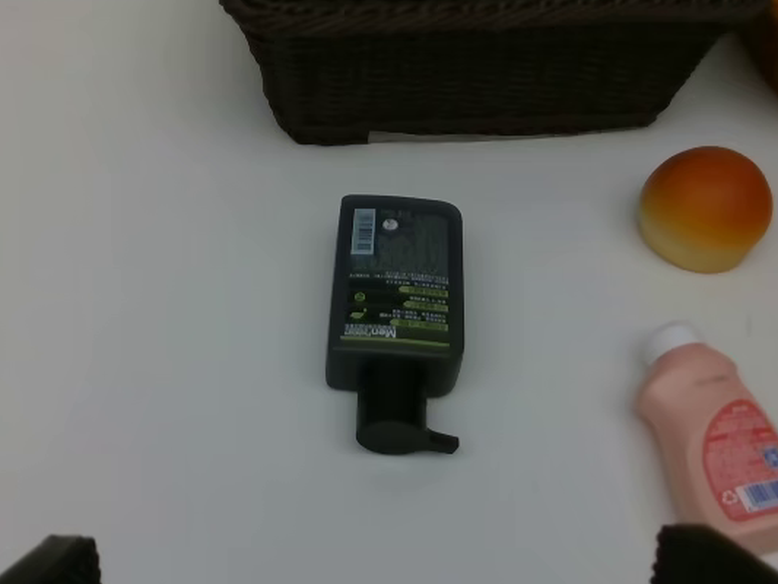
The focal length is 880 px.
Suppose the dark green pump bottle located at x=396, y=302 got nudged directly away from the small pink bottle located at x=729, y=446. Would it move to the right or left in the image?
left

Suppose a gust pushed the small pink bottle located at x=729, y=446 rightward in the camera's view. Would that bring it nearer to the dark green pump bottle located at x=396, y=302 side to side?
no

